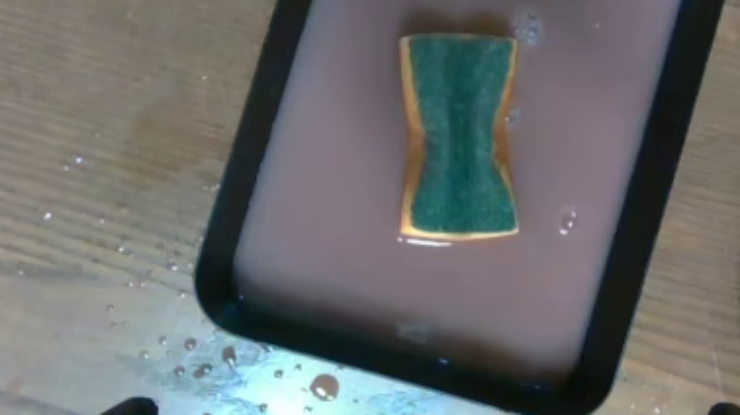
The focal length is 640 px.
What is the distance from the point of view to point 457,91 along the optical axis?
0.281 metres

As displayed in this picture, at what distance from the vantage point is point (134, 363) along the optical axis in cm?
31.6

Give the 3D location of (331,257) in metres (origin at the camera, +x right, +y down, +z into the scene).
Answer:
(-0.017, 0.024, 0.309)

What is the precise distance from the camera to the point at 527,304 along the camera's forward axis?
307 millimetres

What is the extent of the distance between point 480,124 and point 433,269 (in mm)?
74

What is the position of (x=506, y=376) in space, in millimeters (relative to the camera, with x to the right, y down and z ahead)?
(68, 83, 308)

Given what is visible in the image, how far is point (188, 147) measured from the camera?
0.314 m

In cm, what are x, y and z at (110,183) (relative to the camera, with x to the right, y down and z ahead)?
(-12.2, -1.2, 31.5)

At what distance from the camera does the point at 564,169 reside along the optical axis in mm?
306

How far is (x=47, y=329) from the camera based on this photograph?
1.039 ft

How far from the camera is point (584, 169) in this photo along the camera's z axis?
0.306 meters

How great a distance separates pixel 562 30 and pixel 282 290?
18.6cm

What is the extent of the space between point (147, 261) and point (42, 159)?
0.226ft

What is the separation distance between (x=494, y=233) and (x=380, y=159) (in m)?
0.066

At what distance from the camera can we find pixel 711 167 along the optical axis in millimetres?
308

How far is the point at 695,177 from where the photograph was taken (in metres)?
0.308

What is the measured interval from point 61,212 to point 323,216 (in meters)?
0.124

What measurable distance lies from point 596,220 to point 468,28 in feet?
0.371
